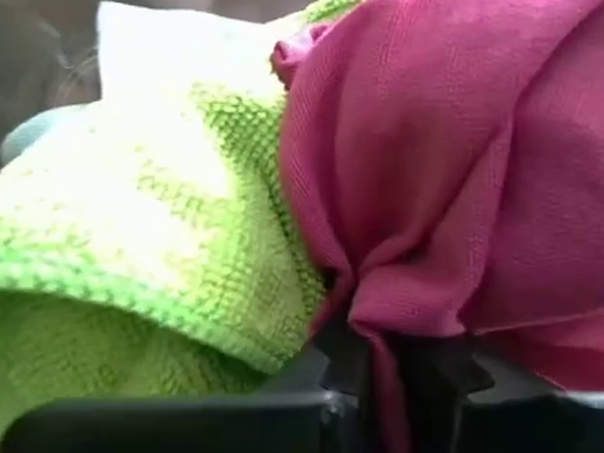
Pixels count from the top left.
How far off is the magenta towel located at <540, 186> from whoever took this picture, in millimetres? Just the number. 69
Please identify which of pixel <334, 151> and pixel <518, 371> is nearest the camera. pixel <518, 371>
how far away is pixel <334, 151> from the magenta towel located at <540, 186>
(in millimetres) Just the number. 36
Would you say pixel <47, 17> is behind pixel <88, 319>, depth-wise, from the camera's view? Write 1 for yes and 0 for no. 1
